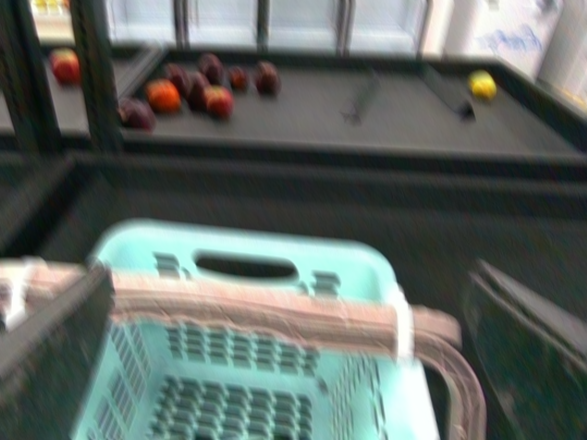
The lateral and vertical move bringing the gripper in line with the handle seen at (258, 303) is 0cm left and 10cm down.
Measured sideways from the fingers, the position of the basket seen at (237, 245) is 2cm left.
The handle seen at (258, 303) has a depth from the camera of 23cm.
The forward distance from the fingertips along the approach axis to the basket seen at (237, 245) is 28cm.
